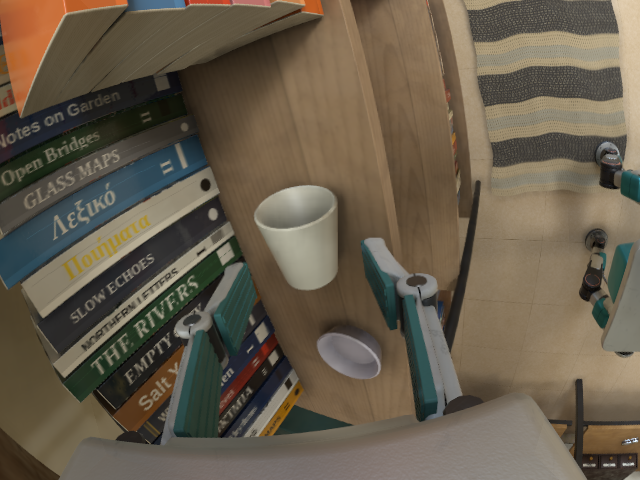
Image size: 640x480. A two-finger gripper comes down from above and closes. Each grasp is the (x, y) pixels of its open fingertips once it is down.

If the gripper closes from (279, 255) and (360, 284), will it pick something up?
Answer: Yes

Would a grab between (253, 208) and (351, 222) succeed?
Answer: Yes

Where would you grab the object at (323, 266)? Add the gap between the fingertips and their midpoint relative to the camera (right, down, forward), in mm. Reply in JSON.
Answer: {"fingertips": [[253, 222], [356, 256]], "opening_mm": 90, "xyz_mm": [-14, -1, 236]}

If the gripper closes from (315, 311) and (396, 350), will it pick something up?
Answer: No

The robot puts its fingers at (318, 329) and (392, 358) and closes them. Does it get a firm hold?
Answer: Yes

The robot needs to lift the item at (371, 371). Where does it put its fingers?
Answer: [[317, 325], [392, 365]]

